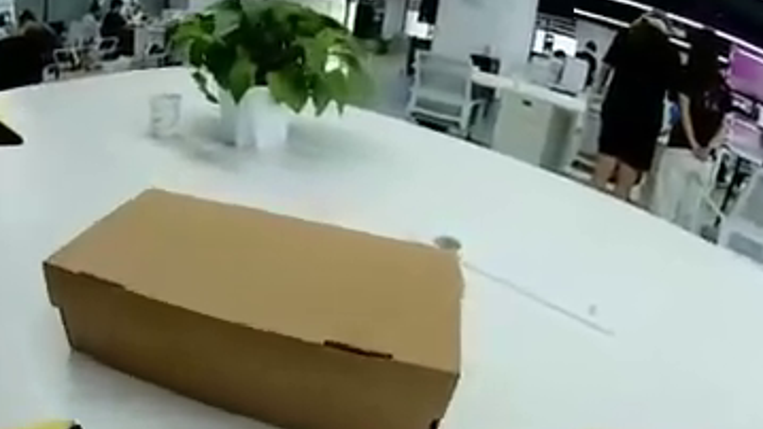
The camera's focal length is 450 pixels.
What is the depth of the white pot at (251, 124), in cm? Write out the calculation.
Actual span ≈ 13.4 cm
Opposite edges: (222, 118), (290, 118)
Span in pixels = 290 - 222 = 68 px
Distance from the camera = focal length × actual span / span in pixels = 450 × 13.4 / 68 = 88.7 cm
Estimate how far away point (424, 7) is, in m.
5.405
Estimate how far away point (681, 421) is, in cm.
29.8
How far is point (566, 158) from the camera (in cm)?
294.1
